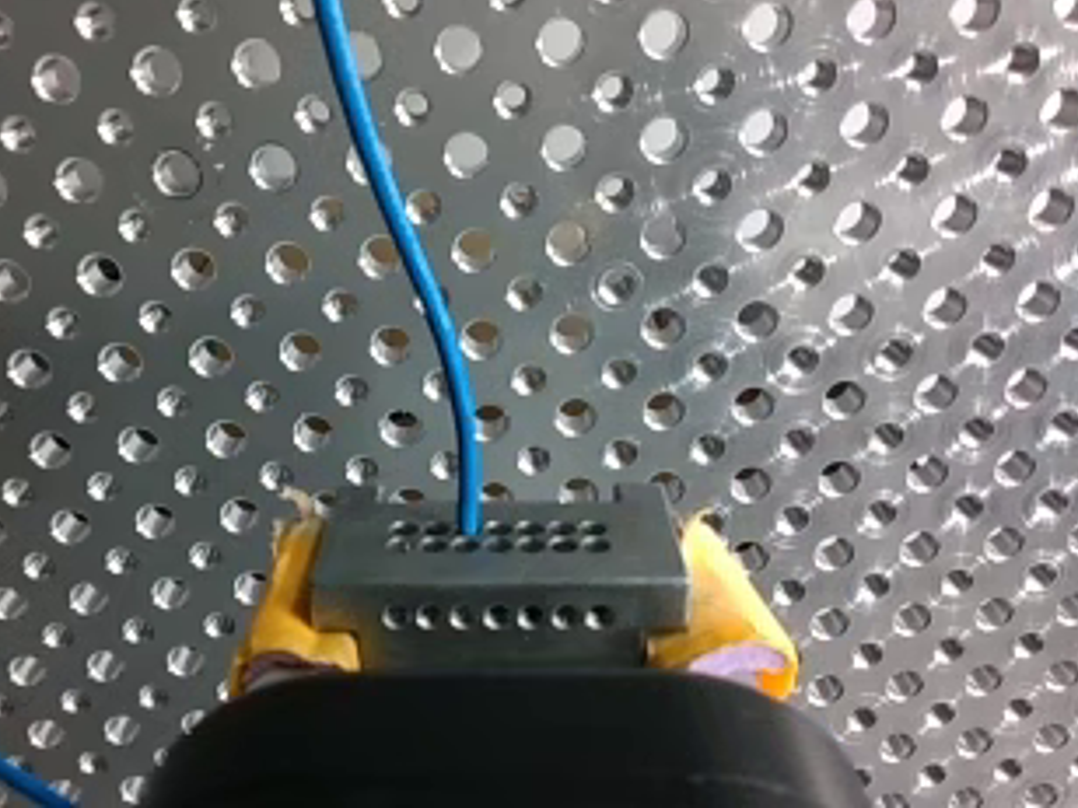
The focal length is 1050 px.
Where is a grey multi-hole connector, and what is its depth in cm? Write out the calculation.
Pixel: (544, 592)
Edges: (313, 577), (684, 577)
Size in the image = 684 - 313 = 371 px
Real size ≈ 4.2 cm
Depth = focal length * real size / size in the image = 1050 * 4.2 / 371 = 11.9 cm
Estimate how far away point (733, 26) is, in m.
0.207
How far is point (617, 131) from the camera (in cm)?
21.5
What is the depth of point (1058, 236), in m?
0.224
